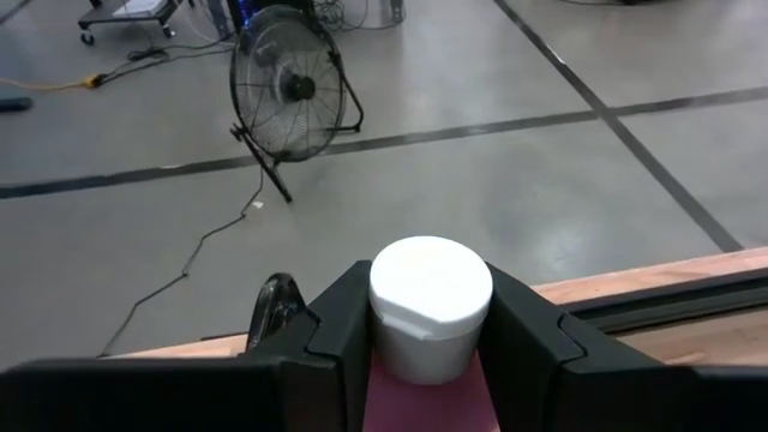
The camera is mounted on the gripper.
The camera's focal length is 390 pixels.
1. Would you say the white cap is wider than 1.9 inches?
no
